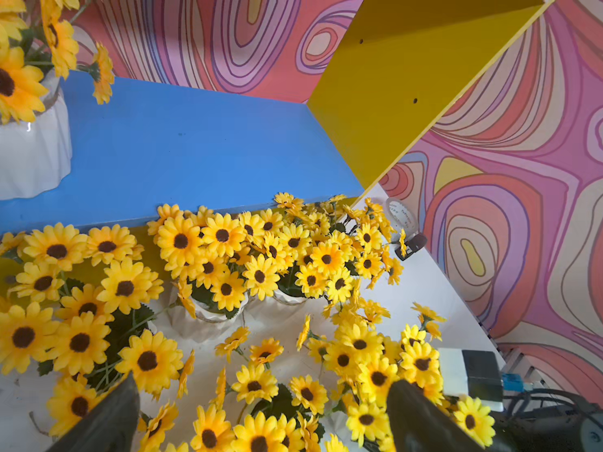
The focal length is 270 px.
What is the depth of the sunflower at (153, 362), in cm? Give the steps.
Real size: about 3.9 cm
Edge pixels: (129, 345), (176, 378)
Size in the image = sqrt((176 - 129)^2 + (378 - 345)^2) = 57 px
Depth = focal length * real size / size in the image = 270 * 3.9 / 57 = 18.5 cm
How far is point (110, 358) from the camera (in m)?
0.20
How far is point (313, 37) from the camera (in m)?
0.63
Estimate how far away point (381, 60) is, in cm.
38.8
